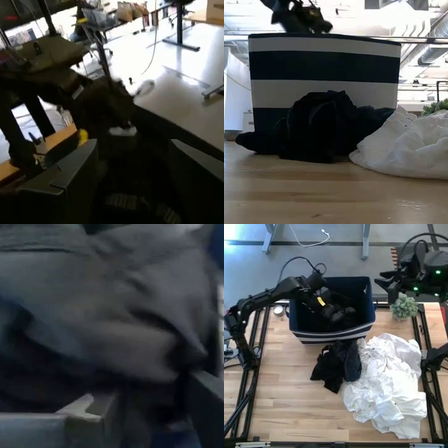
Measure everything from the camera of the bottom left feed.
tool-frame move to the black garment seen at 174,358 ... Right: 0.8 cm / up: 1.5 cm / back: 1.3 cm.
